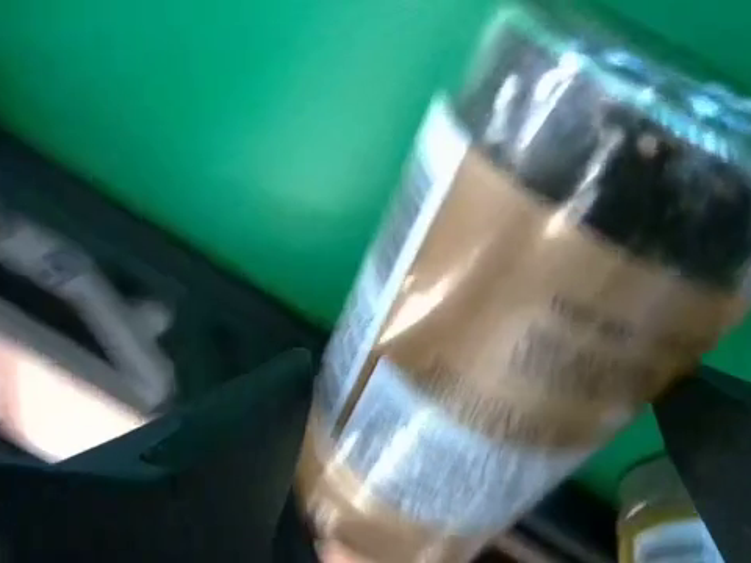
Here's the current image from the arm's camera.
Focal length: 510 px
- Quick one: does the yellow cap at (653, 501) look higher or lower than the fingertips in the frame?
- lower
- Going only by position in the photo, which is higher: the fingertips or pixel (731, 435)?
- the fingertips
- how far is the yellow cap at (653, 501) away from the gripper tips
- 78mm
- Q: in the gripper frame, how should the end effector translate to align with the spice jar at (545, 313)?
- right by 8mm, up by 26mm
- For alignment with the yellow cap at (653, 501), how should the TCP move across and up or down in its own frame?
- right by 56mm, down by 51mm
